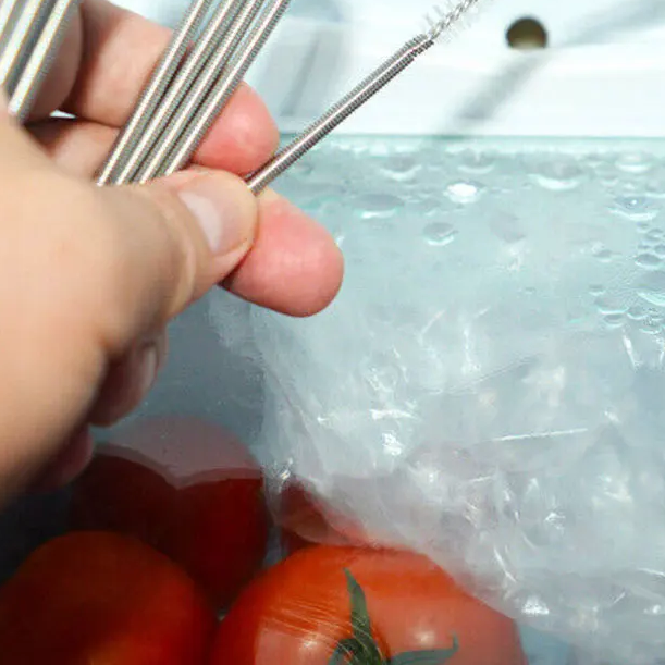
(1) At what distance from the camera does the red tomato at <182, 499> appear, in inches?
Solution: The camera is 22.3 inches from the red tomato at <182, 499>.
